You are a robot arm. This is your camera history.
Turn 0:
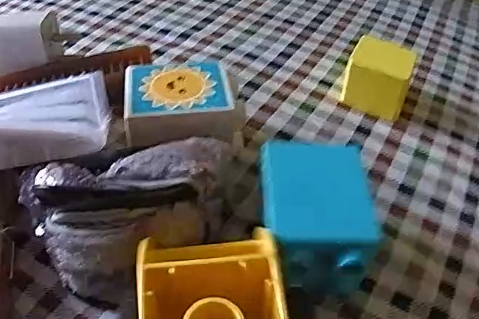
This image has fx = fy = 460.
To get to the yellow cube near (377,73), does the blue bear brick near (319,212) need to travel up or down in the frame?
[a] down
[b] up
[b] up

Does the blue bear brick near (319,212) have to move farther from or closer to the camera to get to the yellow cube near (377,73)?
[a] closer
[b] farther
[b] farther

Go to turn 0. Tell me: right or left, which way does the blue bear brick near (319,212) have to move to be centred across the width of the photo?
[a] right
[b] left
[b] left

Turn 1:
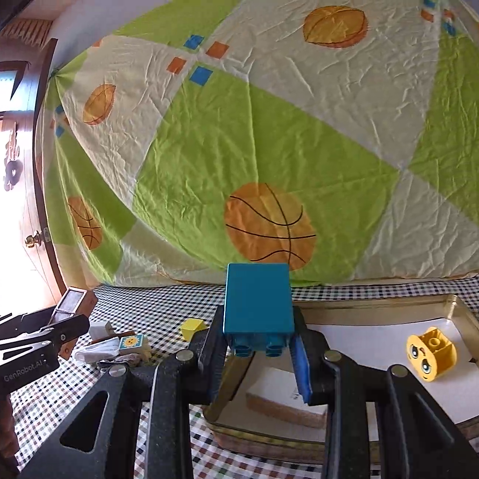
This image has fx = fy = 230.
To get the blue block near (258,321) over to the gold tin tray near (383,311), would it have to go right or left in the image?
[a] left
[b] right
[b] right

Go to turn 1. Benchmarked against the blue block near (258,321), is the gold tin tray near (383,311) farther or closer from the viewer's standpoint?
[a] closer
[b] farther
[b] farther

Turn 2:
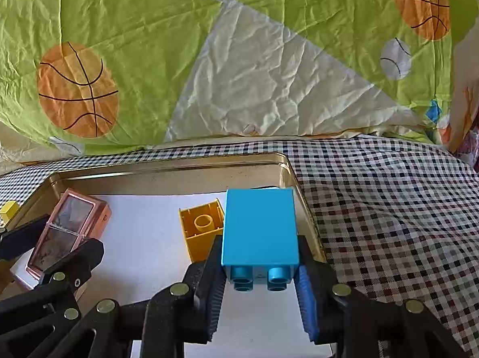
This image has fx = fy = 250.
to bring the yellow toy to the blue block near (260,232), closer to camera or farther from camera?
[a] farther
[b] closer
[b] closer

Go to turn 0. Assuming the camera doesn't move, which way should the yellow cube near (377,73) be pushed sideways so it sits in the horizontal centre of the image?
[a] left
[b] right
[a] left

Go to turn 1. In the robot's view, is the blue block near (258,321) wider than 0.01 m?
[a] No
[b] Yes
[b] Yes

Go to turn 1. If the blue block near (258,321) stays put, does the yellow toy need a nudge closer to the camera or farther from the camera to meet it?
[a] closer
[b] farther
[a] closer

